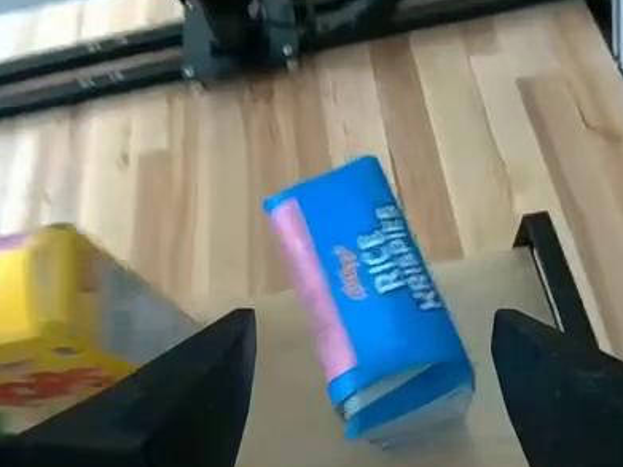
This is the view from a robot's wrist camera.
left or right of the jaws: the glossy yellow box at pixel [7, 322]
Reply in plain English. Measured against the claw, the glossy yellow box at pixel [7, 322] lies left.
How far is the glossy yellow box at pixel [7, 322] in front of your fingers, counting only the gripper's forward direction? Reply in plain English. The fingertips would draw even with the glossy yellow box at pixel [7, 322] after a forward move of 38 millimeters.
